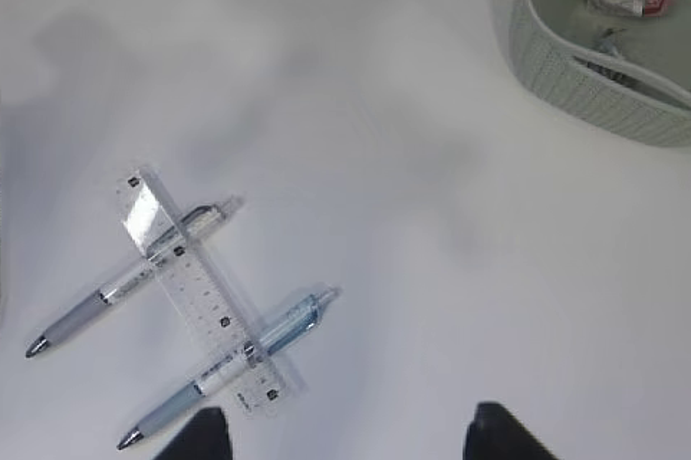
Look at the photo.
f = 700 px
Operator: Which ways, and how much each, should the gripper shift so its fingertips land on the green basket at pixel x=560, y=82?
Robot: 12.5 cm to the right, 1.0 cm up and 29.3 cm forward.
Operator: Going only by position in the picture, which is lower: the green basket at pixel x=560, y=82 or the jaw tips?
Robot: The jaw tips.
